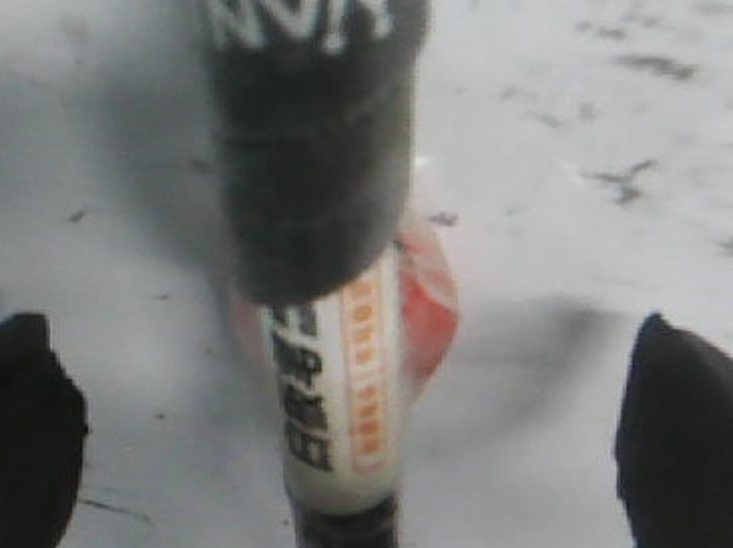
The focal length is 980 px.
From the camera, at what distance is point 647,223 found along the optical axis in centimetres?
13.0

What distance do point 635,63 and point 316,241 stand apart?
0.046 m

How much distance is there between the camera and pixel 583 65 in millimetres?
114

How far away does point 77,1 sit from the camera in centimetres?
11.1

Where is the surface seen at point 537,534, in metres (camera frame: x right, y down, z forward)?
(0.030, 0.046, 0.184)

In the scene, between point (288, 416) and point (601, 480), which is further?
point (601, 480)

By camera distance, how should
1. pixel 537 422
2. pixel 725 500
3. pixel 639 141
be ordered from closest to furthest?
pixel 725 500
pixel 639 141
pixel 537 422

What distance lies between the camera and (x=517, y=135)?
0.122 metres

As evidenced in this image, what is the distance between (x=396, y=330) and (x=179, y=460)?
73 millimetres

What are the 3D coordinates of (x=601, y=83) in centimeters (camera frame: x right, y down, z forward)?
(2.8, -2.3, 11.6)

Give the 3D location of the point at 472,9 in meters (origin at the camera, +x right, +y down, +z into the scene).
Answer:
(0.012, -0.030, 0.110)

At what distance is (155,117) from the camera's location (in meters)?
0.121

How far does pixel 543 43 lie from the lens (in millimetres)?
112

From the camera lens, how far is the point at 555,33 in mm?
111

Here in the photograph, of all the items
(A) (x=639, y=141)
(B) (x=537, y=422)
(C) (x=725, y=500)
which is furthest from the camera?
(B) (x=537, y=422)

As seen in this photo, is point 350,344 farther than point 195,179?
No

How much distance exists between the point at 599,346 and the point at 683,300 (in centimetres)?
1.5

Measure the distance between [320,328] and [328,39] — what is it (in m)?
0.037

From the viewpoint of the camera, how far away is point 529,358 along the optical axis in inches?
5.95

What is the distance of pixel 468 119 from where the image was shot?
0.121m

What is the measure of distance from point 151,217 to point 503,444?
7.1cm

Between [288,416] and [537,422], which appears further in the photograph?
[537,422]

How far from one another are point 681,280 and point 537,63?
4.1 cm
